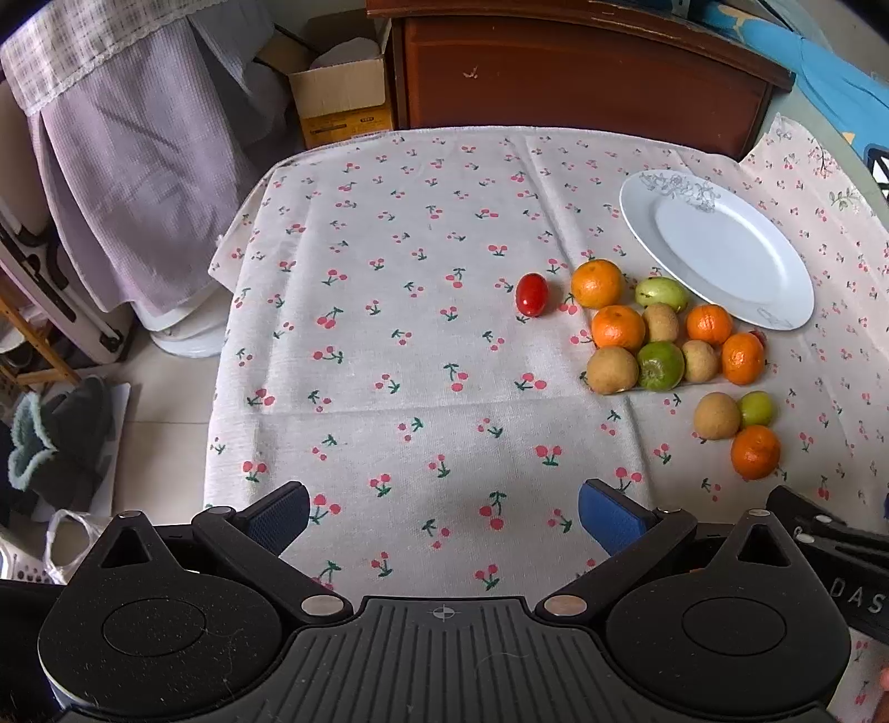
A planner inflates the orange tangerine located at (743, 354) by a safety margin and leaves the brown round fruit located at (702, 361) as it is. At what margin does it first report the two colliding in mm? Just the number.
10

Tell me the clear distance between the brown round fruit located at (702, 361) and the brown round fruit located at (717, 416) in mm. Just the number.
17

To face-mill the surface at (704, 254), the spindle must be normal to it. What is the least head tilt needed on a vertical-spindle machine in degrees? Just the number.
1

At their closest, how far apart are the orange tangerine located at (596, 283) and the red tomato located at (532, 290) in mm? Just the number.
16

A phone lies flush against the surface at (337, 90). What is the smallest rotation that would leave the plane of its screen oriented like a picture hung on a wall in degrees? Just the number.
9

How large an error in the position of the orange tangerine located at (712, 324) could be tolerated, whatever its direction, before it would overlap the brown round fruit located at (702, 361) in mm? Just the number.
15

